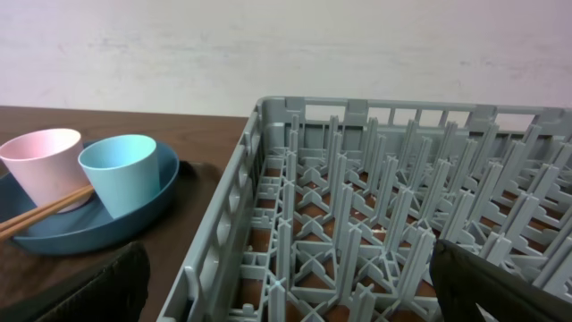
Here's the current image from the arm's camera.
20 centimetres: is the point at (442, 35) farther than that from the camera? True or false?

True

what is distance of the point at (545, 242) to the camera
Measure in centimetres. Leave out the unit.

31.4

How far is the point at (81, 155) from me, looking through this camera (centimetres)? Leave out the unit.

29.8

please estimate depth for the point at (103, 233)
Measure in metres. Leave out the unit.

0.284

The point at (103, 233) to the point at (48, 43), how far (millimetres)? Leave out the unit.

523

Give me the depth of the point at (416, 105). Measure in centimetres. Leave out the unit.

42.4

